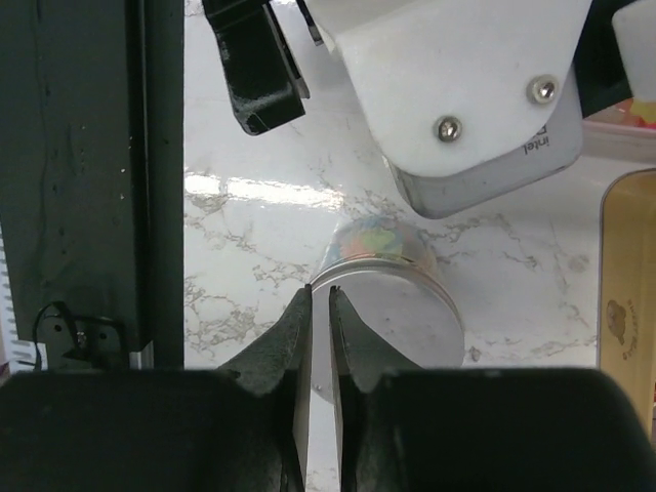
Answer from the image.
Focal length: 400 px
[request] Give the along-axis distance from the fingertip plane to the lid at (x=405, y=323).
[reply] 1.3 centimetres
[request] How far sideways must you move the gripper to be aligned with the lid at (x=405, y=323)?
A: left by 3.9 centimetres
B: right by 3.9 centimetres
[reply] B
